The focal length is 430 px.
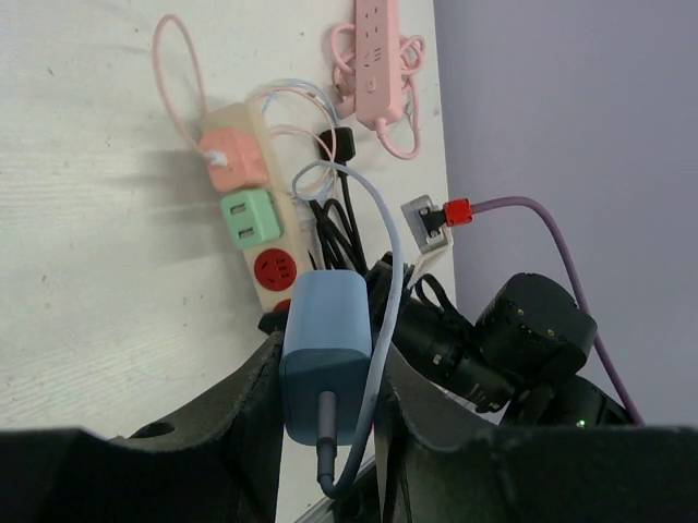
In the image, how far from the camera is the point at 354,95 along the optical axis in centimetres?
45.9

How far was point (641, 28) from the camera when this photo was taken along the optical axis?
20.60 inches

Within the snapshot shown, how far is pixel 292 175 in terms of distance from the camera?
1.440 feet

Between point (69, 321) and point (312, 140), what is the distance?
0.286 metres

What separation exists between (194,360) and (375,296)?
0.171 m

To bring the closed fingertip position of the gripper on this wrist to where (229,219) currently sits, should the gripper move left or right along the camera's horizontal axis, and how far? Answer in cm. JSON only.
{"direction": "left", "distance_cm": 8.7}

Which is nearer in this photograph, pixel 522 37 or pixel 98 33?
pixel 98 33

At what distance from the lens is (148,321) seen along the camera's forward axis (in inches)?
13.10

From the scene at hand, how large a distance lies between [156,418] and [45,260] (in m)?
0.148

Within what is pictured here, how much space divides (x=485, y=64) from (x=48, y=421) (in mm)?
690

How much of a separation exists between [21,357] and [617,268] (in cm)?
67.4

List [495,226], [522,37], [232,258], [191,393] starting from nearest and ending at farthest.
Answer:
1. [191,393]
2. [232,258]
3. [522,37]
4. [495,226]

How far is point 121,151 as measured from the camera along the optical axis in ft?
1.029

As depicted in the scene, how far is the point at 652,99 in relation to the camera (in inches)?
20.89

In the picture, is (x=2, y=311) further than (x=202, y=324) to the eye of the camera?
No

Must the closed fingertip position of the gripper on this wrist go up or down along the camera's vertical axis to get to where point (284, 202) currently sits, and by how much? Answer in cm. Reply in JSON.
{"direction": "up", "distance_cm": 7.6}

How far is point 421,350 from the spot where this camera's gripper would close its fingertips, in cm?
19.5

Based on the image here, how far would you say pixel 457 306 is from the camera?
0.773m

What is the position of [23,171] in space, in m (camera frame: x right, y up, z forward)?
(-0.214, 0.060, 0.270)

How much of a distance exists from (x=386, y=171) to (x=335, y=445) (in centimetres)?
48.5

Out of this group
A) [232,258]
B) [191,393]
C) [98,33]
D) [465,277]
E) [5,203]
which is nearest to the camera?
[5,203]

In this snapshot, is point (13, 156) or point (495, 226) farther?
point (495, 226)

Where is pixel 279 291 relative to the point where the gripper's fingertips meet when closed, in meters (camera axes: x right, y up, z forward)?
(-0.055, 0.003, 0.204)

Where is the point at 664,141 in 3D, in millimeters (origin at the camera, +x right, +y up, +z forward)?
(391, 157, 532)

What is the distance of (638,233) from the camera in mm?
571

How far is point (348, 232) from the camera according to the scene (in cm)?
50.0

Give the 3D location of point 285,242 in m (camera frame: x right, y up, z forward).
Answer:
(-0.056, 0.018, 0.337)
